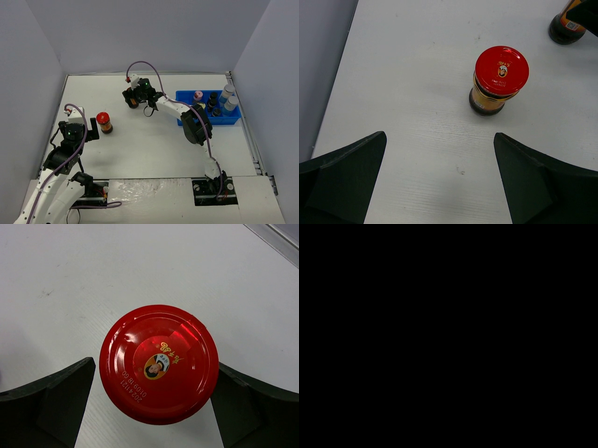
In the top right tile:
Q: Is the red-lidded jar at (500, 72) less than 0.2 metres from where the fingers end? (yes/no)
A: yes
